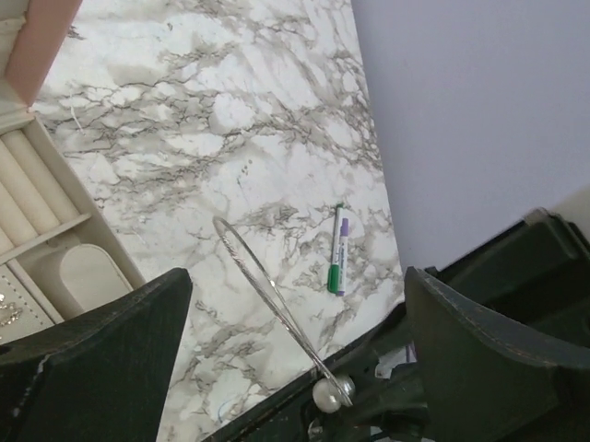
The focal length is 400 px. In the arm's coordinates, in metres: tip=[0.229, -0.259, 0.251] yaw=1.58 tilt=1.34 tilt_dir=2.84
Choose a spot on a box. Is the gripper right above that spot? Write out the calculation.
Box: at (5, 289)
Going straight down, the gripper lands at: (36, 313)
Gap right in the image ≈ -0.043 m
Gap up in the image ≈ 0.004 m
Image right, in the arm's axes = (cos(yaw), sin(yaw)) = (cos(1.58), sin(1.58)) = (-0.009, 1.000)
Image up, in the arm's axes = (-sin(yaw), cos(yaw)) = (-1.000, -0.009)
Move = gap right × image right + gap up × image up = -0.043 × (-0.009, 1.000) + 0.004 × (-1.000, -0.009) = (-0.004, -0.043) m
New position = tip + move = (0.229, -0.259) + (-0.004, -0.043) = (0.225, -0.302) m
Distance to move = √((-0.004)² + (-0.043)²) = 0.043 m
Lined up (within 0.02 m)? 0.043 ≥ 0.02, so no
